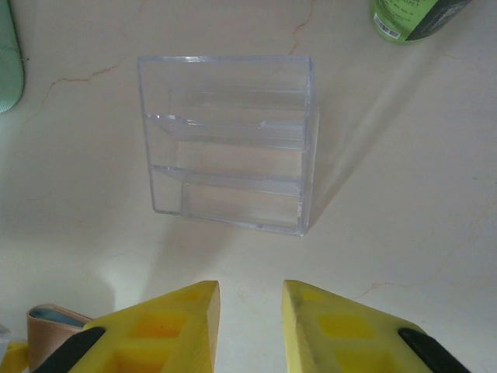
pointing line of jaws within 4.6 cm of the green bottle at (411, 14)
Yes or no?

no

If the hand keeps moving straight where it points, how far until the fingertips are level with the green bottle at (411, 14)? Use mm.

98

